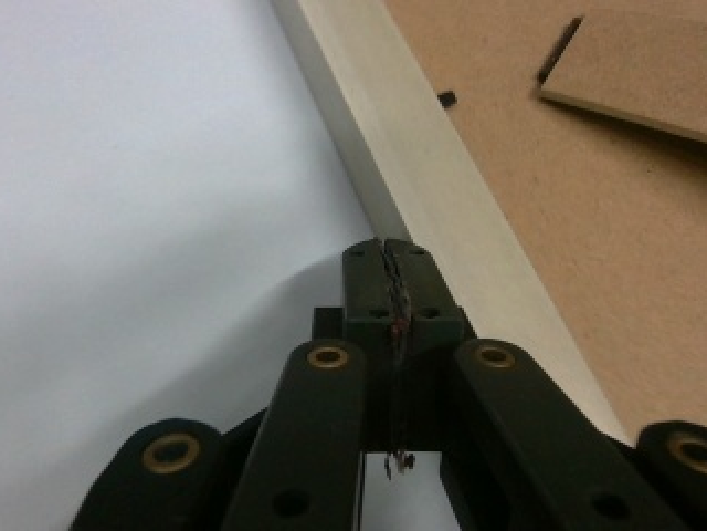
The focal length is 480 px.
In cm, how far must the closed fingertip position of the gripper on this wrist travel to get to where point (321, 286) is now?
2.3

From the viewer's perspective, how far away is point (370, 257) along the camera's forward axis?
0.100 m

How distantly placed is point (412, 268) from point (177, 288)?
83mm

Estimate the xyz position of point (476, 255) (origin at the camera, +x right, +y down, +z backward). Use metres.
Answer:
(0.035, -0.003, -0.138)

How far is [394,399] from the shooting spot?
0.080m

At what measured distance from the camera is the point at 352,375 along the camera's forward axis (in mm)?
68

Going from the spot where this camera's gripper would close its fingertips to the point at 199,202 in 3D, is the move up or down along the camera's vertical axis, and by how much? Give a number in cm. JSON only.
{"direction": "up", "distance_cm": 2.8}

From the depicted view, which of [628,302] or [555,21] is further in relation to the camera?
[555,21]

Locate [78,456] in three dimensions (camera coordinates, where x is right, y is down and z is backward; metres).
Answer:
(-0.073, 0.051, -0.124)

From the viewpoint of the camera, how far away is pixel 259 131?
16.9cm

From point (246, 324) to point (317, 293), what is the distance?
0.87 inches

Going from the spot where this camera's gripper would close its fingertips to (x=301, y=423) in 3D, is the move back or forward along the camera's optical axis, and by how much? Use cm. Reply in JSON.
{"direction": "back", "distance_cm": 5.5}

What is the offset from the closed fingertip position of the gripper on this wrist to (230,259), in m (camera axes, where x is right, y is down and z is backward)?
(-0.044, -0.009, -0.034)

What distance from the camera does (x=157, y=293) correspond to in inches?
5.64

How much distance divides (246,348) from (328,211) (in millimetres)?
48

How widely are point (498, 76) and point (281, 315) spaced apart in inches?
5.48

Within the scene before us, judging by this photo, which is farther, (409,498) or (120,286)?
(120,286)

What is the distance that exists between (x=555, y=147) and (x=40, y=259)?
184 millimetres

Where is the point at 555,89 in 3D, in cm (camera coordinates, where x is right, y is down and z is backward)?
(7.9, -6.9, -19.1)

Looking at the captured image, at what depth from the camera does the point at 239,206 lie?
156 millimetres

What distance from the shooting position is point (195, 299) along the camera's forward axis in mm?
144

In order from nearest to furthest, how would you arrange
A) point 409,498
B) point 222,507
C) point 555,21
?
point 222,507, point 409,498, point 555,21

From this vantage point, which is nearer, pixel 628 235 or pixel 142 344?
pixel 142 344

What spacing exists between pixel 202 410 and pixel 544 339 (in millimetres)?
94

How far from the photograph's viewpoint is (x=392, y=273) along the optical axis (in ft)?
0.314

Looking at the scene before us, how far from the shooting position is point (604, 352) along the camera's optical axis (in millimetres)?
152

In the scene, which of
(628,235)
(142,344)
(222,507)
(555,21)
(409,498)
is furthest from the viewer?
(555,21)
